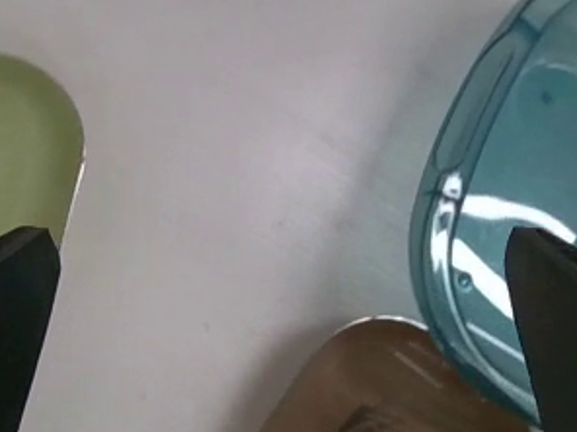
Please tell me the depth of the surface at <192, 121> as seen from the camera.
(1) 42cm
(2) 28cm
(1) 42cm
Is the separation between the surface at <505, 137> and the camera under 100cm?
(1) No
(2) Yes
(2) Yes
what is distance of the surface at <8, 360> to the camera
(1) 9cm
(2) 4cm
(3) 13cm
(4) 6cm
(3) 13cm
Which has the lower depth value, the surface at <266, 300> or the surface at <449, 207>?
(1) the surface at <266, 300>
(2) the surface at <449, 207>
(2) the surface at <449, 207>
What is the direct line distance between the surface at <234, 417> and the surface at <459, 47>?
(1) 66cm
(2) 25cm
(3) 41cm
(2) 25cm
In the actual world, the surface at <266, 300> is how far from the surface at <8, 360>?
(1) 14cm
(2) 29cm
(2) 29cm
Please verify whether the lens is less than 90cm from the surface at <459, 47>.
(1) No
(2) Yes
(2) Yes
